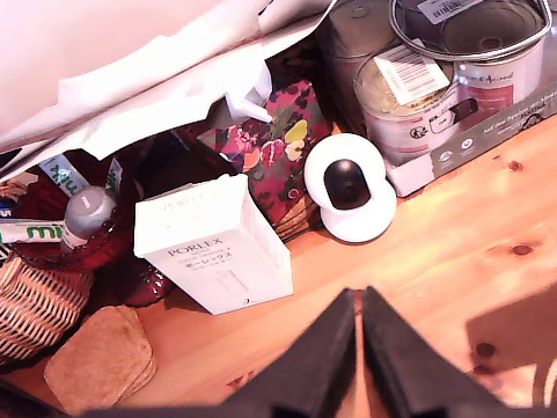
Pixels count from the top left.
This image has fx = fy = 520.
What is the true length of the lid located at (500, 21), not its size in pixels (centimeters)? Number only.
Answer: 9.1
